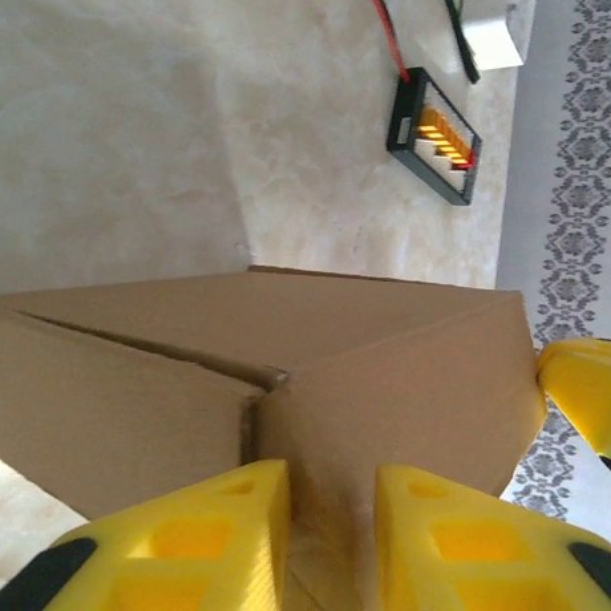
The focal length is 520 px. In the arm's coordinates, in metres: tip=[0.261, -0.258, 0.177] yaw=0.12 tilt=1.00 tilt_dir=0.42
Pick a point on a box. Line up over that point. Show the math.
Box: at (125, 392)
Spot straight below the gripper: (139, 413)
Error right in the image ≈ -0.004 m
Error up in the image ≈ 0.007 m
Image right, in the arm's axes = (cos(yaw), sin(yaw)) = (cos(0.12), sin(0.12)) = (0.993, 0.120)
Image up, in the arm's axes = (-sin(yaw), cos(yaw)) = (-0.120, 0.993)
Move = error right * image right + error up * image up = -0.004 * (0.993, 0.120) + 0.007 * (-0.120, 0.993) = (-0.005, 0.006) m
New position = tip + move = (0.261, -0.258) + (-0.005, 0.006) = (0.256, -0.252) m
Length of the move = sqrt((-0.005)^2 + 0.006^2) = 0.008 m
Lined up before moving (within 0.02 m)? 0.008 < 0.02, so yes
